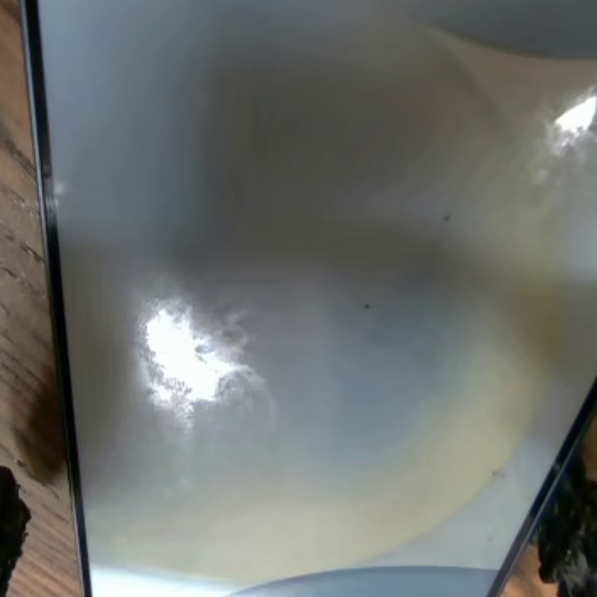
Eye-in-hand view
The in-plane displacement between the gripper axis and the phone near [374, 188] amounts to 0.011 metres right and 0.056 metres up.
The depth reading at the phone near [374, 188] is 0.067 metres.
